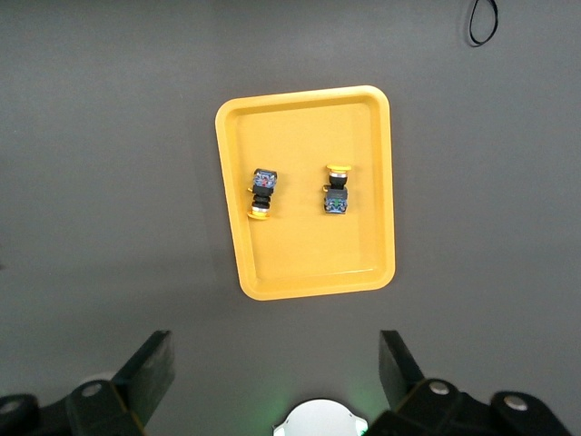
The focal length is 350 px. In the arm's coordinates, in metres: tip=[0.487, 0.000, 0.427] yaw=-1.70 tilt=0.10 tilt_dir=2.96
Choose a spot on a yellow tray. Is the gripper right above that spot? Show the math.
Yellow tray: at (305, 252)
Going straight down, the gripper lands at: (285, 199)
Offset right in the image ≈ 0.034 m
Offset up in the image ≈ -0.092 m
Image right, in the arm's axes = (cos(yaw), sin(yaw)) = (cos(-1.70), sin(-1.70)) = (-0.129, -0.992)
Image up, in the arm's axes = (-sin(yaw), cos(yaw)) = (0.992, -0.129)
Move = offset right × image right + offset up × image up = 0.034 × (-0.129, -0.992) + (-0.092) × (0.992, -0.129) = (-0.096, -0.022) m
New position = tip + move = (0.487, 0.000) + (-0.096, -0.022) = (0.391, -0.022) m
Length of the move = √((-0.096)² + (-0.022)²) = 0.098 m
Lined up (within 0.02 m)? 0.098 ≥ 0.02, so no
